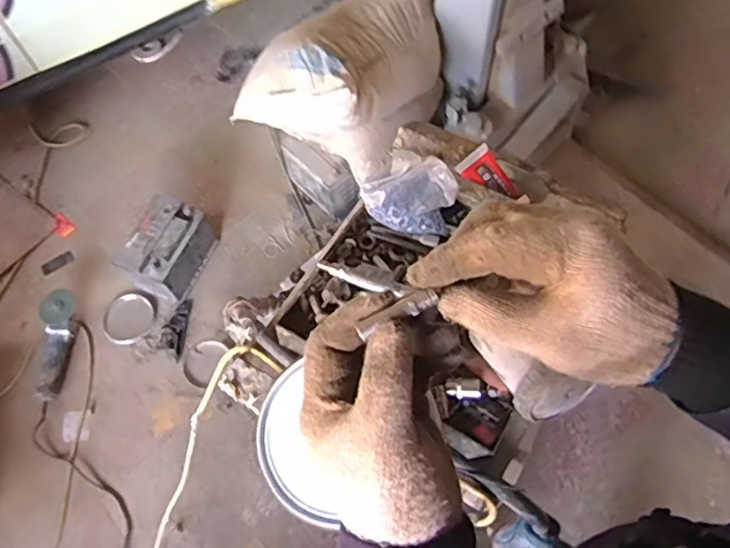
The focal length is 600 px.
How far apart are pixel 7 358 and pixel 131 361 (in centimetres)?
39.0

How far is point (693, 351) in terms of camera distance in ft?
1.087

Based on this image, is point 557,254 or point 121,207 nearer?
point 557,254

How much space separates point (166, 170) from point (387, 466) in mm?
1813

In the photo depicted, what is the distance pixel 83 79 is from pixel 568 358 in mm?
2233

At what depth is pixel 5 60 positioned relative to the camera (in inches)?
65.89

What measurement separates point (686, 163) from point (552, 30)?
576 millimetres

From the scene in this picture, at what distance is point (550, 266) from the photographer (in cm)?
31.9

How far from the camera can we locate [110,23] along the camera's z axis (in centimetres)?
178.2

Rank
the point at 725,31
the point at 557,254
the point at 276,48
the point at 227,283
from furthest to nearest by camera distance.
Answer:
the point at 725,31
the point at 227,283
the point at 276,48
the point at 557,254

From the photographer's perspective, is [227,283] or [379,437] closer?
[379,437]

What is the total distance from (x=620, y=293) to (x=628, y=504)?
1403 mm

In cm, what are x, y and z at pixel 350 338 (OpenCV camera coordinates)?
(-0.8, 3.8, 35.5)

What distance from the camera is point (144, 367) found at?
65.45 inches

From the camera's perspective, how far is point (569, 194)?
0.784 m

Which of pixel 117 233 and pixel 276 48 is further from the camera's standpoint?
pixel 117 233

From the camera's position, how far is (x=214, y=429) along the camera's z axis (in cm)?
157.3

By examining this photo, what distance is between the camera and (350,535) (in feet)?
1.110

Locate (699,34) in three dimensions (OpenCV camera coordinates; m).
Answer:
(1.097, -0.783, 1.997)

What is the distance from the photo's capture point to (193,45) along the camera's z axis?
2.143 meters

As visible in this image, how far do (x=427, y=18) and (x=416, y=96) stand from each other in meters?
0.224

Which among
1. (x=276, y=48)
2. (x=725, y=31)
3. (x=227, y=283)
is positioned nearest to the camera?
(x=276, y=48)

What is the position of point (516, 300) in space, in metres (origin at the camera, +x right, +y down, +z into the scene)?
(0.083, 0.015, 0.331)
